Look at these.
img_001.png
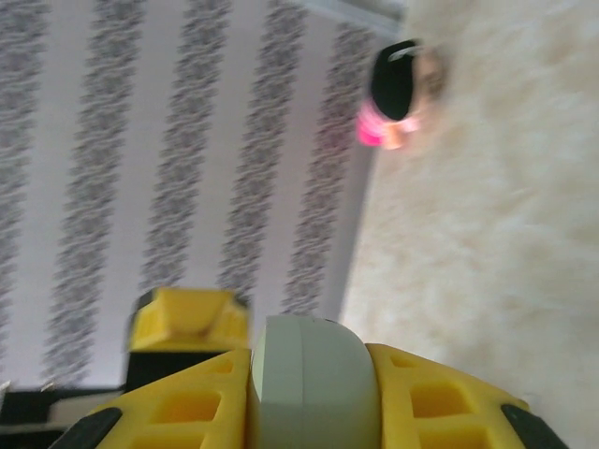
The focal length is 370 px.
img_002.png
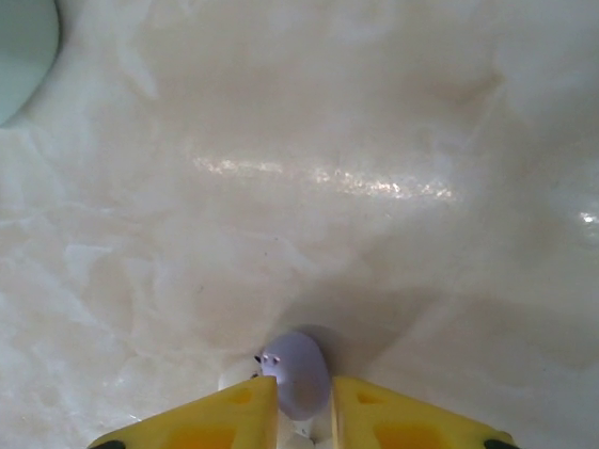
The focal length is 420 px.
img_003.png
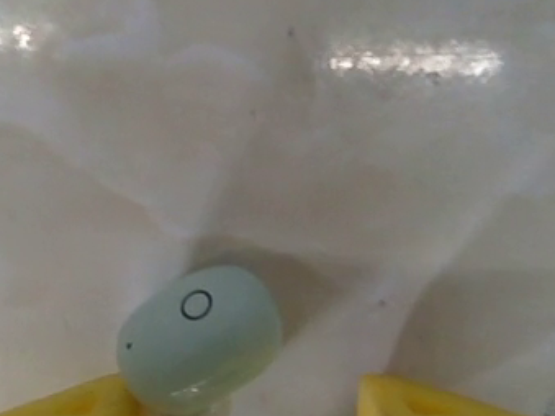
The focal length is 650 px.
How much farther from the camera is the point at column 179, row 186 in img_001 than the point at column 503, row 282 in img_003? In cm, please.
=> 56.4 cm
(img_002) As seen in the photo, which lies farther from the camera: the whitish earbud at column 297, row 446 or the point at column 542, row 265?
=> the whitish earbud at column 297, row 446
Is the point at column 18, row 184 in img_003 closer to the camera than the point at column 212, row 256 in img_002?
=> yes
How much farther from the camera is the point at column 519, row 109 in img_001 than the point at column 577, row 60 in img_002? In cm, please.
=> 29.0 cm
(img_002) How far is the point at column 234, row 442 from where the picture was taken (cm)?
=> approx. 6.3 cm
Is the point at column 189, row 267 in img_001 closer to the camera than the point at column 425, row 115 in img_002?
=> no
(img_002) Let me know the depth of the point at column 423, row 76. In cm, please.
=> approx. 8.9 cm
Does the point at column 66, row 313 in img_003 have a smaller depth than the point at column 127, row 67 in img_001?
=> yes
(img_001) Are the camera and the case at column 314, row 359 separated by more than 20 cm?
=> no
